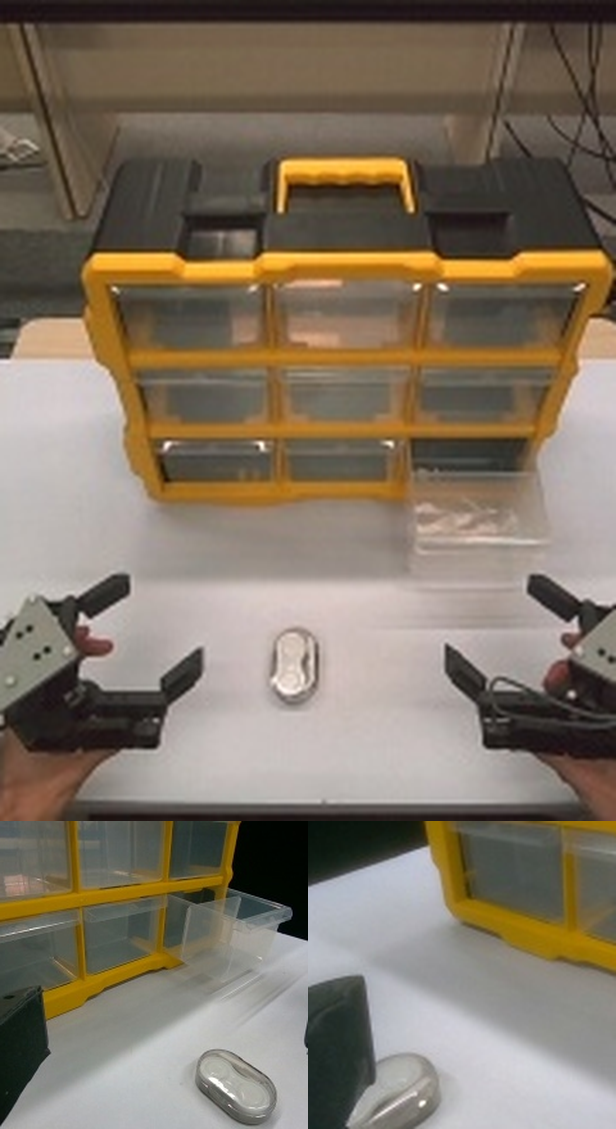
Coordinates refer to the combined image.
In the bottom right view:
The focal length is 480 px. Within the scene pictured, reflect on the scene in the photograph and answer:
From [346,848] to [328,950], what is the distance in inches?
8.53

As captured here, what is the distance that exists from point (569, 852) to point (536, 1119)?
176 mm

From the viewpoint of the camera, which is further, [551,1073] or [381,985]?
[381,985]

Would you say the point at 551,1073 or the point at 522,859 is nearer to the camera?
the point at 551,1073

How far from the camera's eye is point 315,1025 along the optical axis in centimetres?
7.6

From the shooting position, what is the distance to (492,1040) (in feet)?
0.996

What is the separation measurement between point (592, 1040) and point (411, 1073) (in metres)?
0.110

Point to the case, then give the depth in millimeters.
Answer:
(389,1103), 248 millimeters

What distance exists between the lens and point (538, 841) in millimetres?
327

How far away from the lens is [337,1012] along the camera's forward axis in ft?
0.263

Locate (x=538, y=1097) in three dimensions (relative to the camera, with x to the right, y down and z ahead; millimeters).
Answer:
(42, 66, 257)

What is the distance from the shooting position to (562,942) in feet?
1.161

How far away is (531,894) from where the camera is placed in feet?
1.241

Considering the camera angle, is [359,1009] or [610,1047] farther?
[610,1047]

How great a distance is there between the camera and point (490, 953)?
399 mm

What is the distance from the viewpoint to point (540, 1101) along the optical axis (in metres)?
0.254

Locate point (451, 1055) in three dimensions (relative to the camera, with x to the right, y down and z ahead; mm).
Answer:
(-5, 49, 299)

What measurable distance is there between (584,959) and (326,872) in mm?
375
